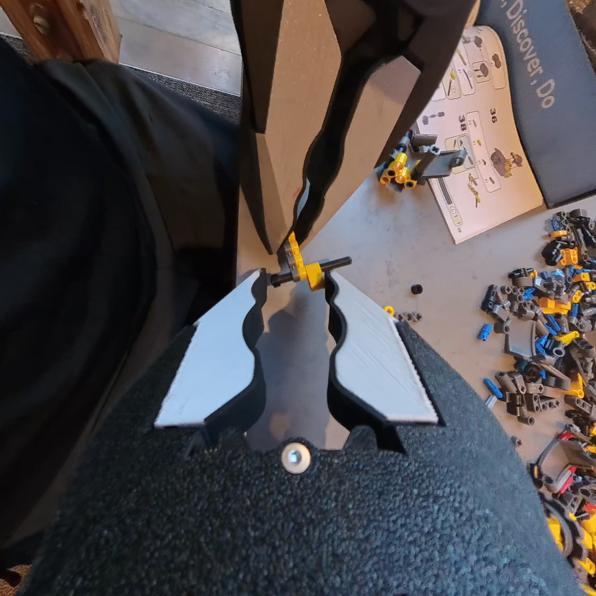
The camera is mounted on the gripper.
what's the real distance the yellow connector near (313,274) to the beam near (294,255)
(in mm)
16 mm
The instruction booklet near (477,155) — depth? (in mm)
221 mm
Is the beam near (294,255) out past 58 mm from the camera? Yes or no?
yes
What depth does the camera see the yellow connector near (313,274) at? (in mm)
138 mm
